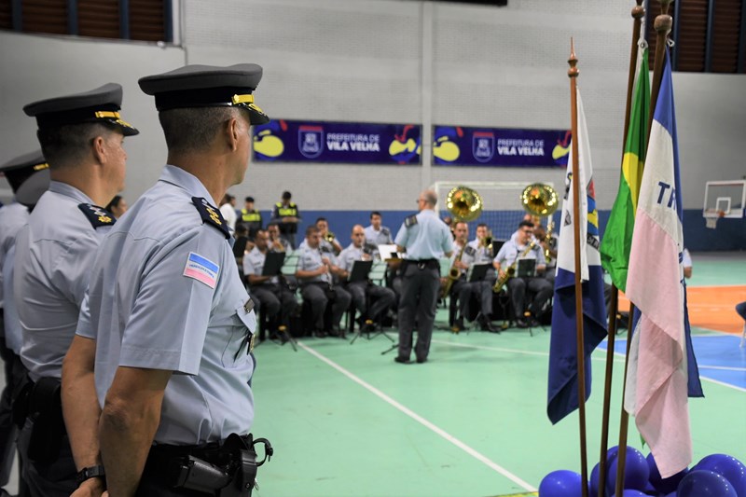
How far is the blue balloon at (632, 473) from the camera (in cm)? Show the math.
Endpoints: (613, 447), (613, 495)
Actual span ≈ 26.4 cm
Span in the image = 495 − 447 = 48 px
Focal length ≈ 690 px
Depth = focal length × actual span ÷ span in the image = 690 × 26.4 ÷ 48 = 379.5 cm
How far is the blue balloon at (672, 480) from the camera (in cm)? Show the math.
Endpoints: (646, 457), (685, 474)
Actual span ≈ 24.3 cm
Span in the image = √((685 − 646)² + (474 − 457)²) = 43 px
Depth = focal length × actual span ÷ span in the image = 690 × 24.3 ÷ 43 = 389.9 cm
